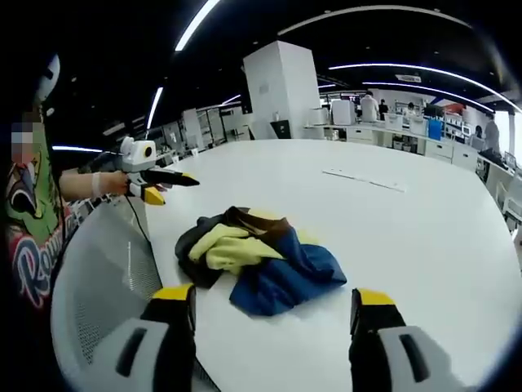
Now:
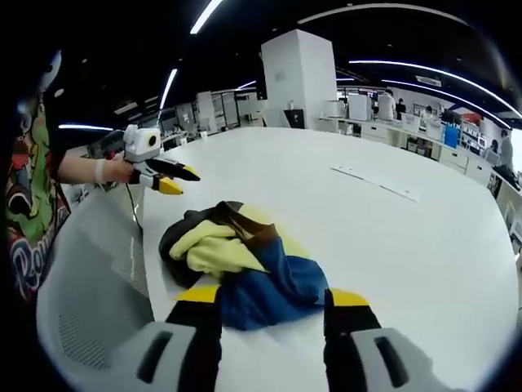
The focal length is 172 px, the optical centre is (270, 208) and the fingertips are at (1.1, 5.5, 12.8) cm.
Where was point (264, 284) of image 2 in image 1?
[285, 270]
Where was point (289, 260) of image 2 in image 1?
[303, 247]
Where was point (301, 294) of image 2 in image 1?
[319, 270]
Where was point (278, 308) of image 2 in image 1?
[301, 288]
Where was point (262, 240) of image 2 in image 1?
[276, 232]
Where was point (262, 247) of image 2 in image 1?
[277, 238]
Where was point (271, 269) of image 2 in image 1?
[288, 255]
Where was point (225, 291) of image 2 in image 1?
[245, 284]
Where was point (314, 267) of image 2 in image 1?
[324, 251]
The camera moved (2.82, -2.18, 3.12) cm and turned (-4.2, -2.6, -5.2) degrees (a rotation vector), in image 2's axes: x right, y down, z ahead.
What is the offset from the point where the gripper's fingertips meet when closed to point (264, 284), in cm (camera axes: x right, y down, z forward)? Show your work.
In image 1: (285, 270)
Lens distortion: too large to triangulate
Depth by eye ≈ 17.5 cm
Right of the camera ≈ -0.6 cm
Down from the camera ≈ 8.3 cm
From the fingertips = (right, down, depth) - fingertips = (-0.6, 8.3, 17.5) - (1.1, 5.5, 12.8) = (-1.7, 2.8, 4.7) cm
Is that point where the fingertips would close? no
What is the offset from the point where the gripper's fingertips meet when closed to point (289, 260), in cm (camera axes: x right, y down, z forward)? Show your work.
In image 1: (303, 247)
Lens distortion: small
Corrected for the turn = (303, 247) rotated by (4.2, 2.6, 5.2) degrees = (308, 237)
Parallax in y = 237 - 260 = -23 px
Pixels from centre = 237 - 208 = 29 px
Depth = (focal length * move down - pixels from centre * move ahead) / parallax = (172 * (-2.18) - 29 * 3.12) / (-23) = (-374.96 - 90.48) / (-23) = -465.44 / (-23) = 20.2 cm
Right of the camera ≈ 2.3 cm
Down from the camera ≈ 6.4 cm
From the fingertips = (right, down, depth) - fingertips = (2.3, 6.4, 20.2) - (1.1, 5.5, 12.8) = (1.2, 0.9, 7.4) cm
Is that point where the fingertips would close? no
